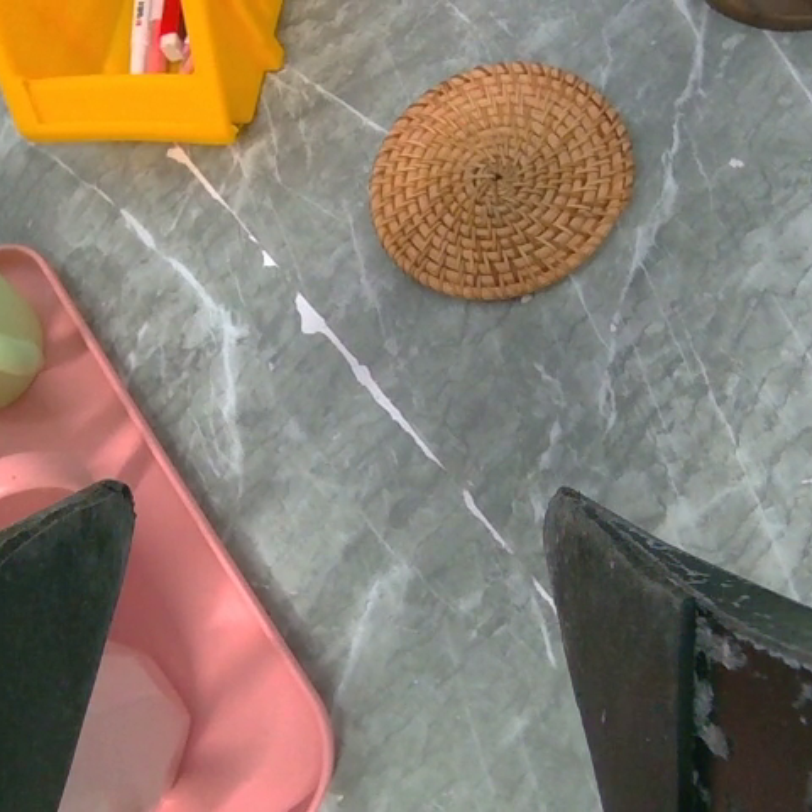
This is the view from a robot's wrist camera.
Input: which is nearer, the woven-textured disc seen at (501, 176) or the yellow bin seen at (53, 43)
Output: woven-textured disc
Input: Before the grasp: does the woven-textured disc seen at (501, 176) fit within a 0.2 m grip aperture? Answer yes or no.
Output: Yes
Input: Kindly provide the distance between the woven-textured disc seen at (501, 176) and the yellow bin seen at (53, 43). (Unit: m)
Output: 0.231
